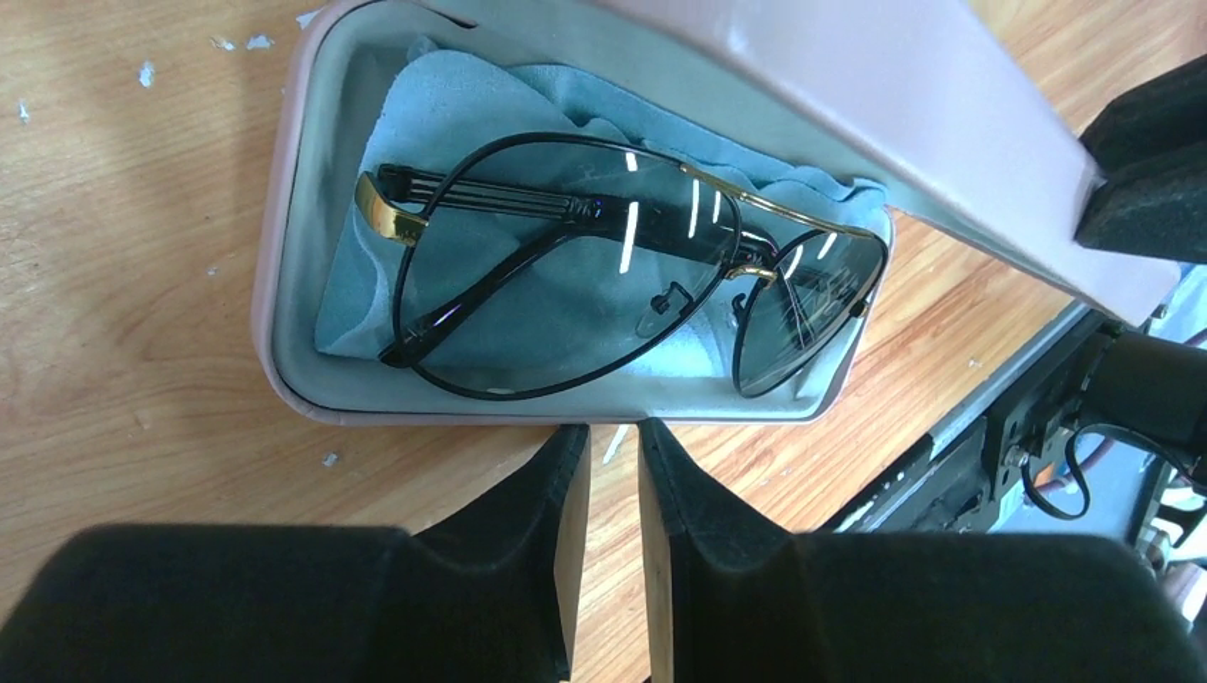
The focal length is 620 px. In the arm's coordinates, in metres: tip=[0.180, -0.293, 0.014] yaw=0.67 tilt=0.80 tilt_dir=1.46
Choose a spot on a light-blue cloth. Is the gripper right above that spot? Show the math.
Light-blue cloth: pixel (463, 103)
Spot straight below the gripper: (611, 424)
Offset right in the image ≈ -0.036 m
Offset up in the image ≈ 0.071 m
Image right, in the arm's axes = (cos(yaw), sin(yaw)) = (cos(0.67), sin(0.67)) = (0.784, 0.621)
Image up, in the arm's axes = (-sin(yaw), cos(yaw)) = (-0.621, 0.784)
Move = offset right * image right + offset up * image up = -0.036 * (0.784, 0.621) + 0.071 * (-0.621, 0.784) = (-0.072, 0.033) m
New position = tip + move = (0.180, -0.293) + (-0.072, 0.033) = (0.108, -0.260) m
Distance to move = sqrt((-0.072)^2 + 0.033^2) = 0.079 m
Lined up (within 0.02 m)? 0.079 >= 0.02, so no
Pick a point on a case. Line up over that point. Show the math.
Case: pixel (868, 88)
Spot straight below the gripper: (611, 424)
Offset right in the image ≈ -0.025 m (measured in the arm's xy plane; from this camera angle, the point appears right of the landing spot)
Offset up in the image ≈ 0.070 m
Image right, in the arm's axes = (cos(yaw), sin(yaw)) = (cos(0.67), sin(0.67)) = (0.784, 0.621)
Image up, in the arm's axes = (-sin(yaw), cos(yaw)) = (-0.621, 0.784)
Move = offset right * image right + offset up * image up = -0.025 * (0.784, 0.621) + 0.070 * (-0.621, 0.784) = (-0.063, 0.039) m
New position = tip + move = (0.180, -0.293) + (-0.063, 0.039) = (0.117, -0.254) m
Distance to move = sqrt((-0.063)^2 + 0.039^2) = 0.074 m
Already lined up (within 0.02 m)? 0.074 >= 0.02, so no
